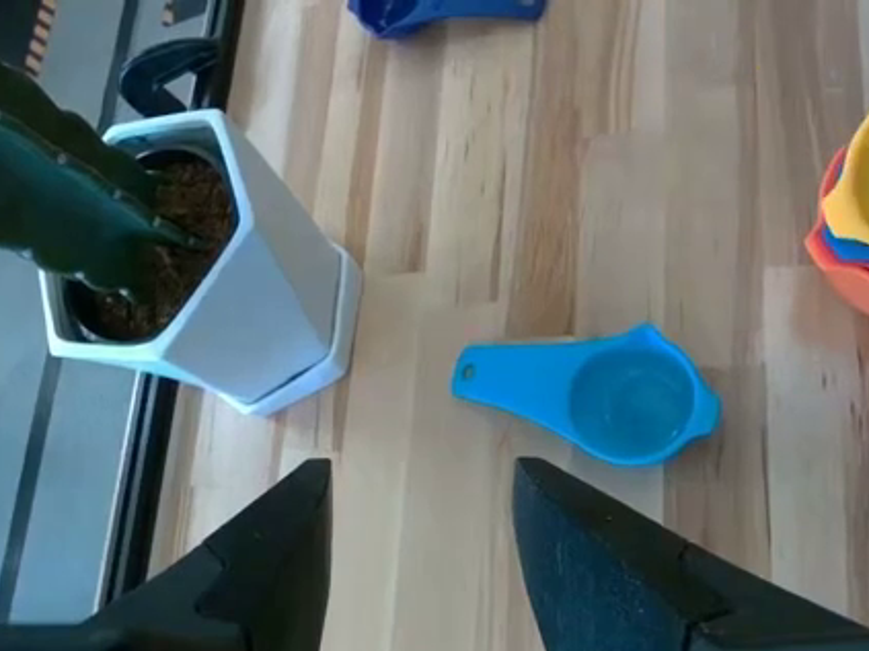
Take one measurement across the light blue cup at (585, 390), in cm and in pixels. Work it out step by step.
Physical size ≈ 5.6 cm
Edges: (579, 341), (593, 455)
Size in the image = sqrt((593 - 579)^2 + (455 - 341)^2) = 115 px
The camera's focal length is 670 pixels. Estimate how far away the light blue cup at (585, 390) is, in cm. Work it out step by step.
Distance = focal length * physical size / size in the image = 670 * 5.6 / 115 = 32.6 cm
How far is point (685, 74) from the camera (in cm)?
36.3
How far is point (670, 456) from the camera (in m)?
0.318
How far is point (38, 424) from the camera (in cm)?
186.5
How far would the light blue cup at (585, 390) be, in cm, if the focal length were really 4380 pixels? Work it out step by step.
Distance = focal length * physical size / size in the image = 4380 * 5.6 / 115 = 213.3 cm
